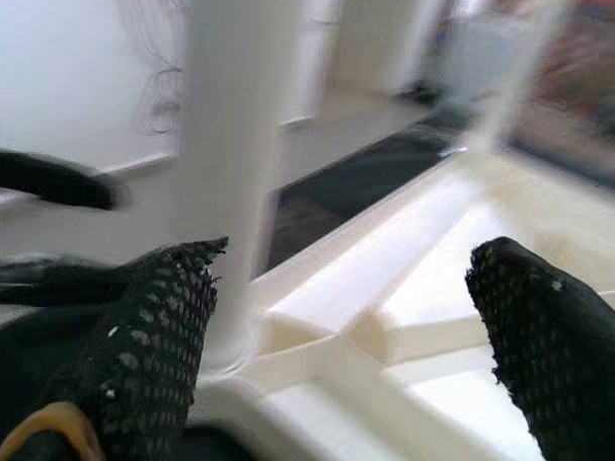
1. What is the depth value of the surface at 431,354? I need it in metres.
0.229m.
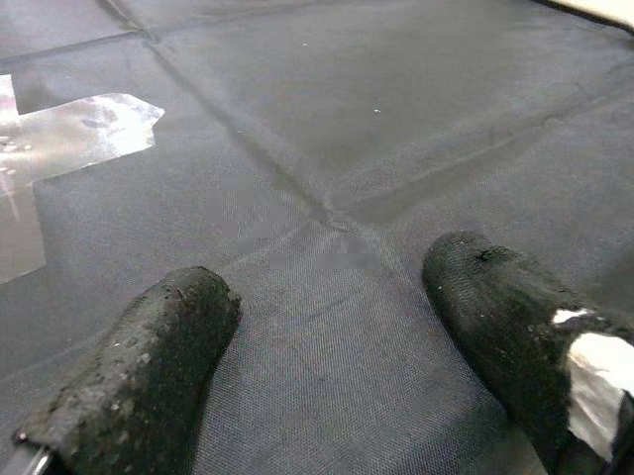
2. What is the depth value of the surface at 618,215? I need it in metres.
0.135m.
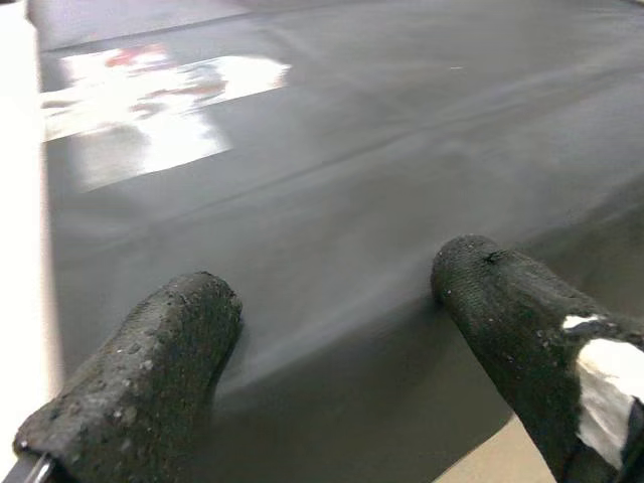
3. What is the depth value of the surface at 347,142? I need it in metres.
0.167m.
